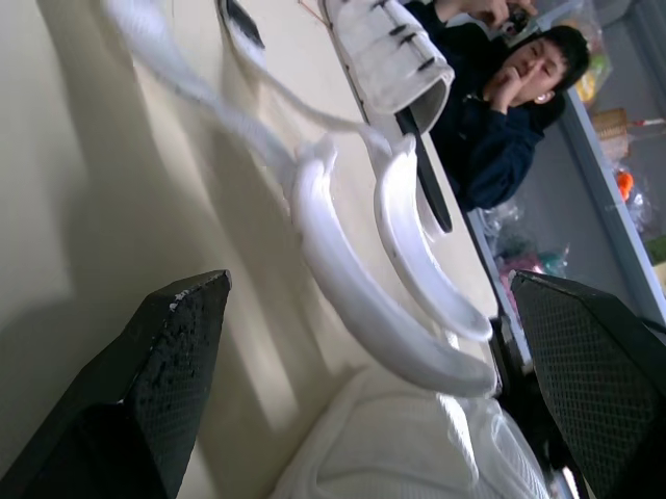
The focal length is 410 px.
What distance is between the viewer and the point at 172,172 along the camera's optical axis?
111 mm

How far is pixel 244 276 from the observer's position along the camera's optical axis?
0.401 ft

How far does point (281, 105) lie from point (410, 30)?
0.631 ft

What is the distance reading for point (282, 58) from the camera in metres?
0.20

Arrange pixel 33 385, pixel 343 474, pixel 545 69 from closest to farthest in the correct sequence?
1. pixel 33 385
2. pixel 343 474
3. pixel 545 69

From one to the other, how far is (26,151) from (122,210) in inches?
0.84

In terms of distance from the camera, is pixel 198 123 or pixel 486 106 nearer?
pixel 198 123

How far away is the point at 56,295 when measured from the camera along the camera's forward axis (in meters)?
0.07

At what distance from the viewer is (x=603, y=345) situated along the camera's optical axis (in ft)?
0.22

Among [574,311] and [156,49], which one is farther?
[156,49]

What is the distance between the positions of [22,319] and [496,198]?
3.647 ft

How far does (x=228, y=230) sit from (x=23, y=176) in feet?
0.18

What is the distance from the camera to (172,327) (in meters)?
0.07

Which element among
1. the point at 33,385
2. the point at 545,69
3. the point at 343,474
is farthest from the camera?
the point at 545,69

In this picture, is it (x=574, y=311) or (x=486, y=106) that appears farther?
(x=486, y=106)

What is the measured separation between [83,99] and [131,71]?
0.02m

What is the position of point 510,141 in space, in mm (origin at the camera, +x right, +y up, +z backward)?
(442, 273, -1021)

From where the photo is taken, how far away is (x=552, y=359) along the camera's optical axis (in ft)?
0.27

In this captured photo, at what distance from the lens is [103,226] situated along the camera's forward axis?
0.288 ft

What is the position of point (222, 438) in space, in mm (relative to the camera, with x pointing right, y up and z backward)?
(-26, -43, -93)

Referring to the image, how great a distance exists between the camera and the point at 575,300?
7.4 centimetres

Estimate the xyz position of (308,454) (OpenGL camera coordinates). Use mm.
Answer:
(-7, -55, -110)

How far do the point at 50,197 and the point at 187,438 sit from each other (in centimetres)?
5.4
